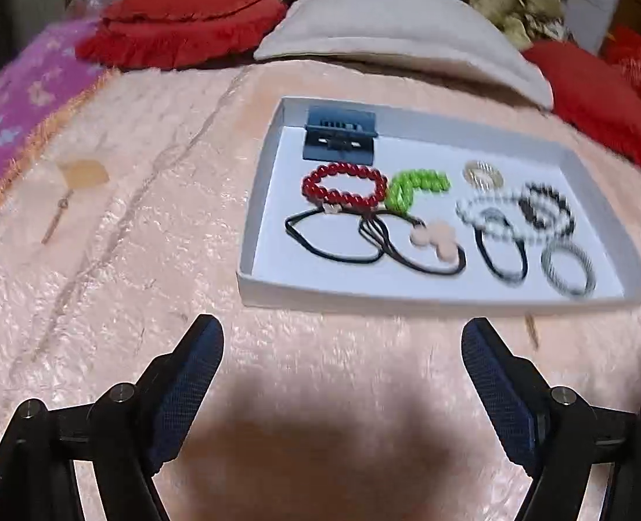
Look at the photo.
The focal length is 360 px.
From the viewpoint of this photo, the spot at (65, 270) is 21 cm away.
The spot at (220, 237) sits 24 cm from the camera.
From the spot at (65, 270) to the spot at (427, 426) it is 25 cm.
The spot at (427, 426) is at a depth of 17 cm.
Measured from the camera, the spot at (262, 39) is 41 cm away.
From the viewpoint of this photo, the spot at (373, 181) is 29 cm away.
